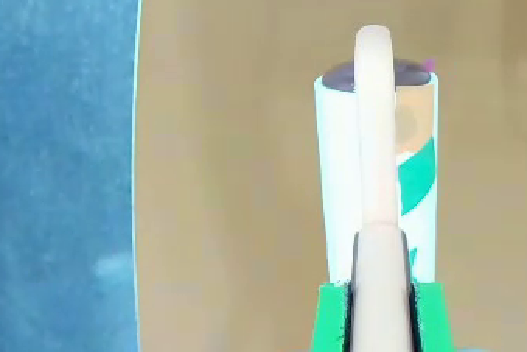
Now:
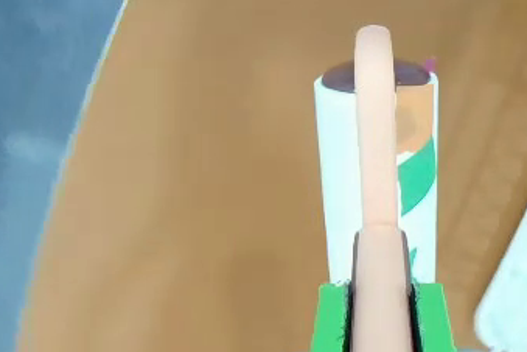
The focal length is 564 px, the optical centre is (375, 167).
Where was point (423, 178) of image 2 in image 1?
moved
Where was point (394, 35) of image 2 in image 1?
[392, 35]
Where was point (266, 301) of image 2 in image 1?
hidden
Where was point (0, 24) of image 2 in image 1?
[50, 161]
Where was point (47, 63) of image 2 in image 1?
[106, 181]
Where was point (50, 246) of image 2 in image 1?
[146, 341]
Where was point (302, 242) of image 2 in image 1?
hidden
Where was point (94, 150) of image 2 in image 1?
[155, 238]
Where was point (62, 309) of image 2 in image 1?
out of view
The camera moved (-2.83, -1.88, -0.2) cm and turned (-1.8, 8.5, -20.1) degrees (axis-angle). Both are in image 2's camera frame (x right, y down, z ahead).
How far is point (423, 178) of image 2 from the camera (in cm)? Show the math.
Match in image 1: it moved, so can't triangulate
Depth ≈ 18.7 cm
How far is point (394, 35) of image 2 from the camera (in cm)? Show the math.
Match in image 1: (392, 35)
Lens distortion: small
With the camera's turn undone = (392, 35) rotated by (1.8, -8.5, 20.1) degrees = (358, 16)
Shift in x = 358 - 394 = -36 px
Pixels from centre = 358 - 375 = -17 px
Depth = (focal length × move right - pixels from centre × move ahead) / shift = (564 × (-2.83) - (-17) × (-0.2)) / (-36) = (-1596.12 - 3.4) / (-36) = -1599.52 / (-36) = 44.4 cm
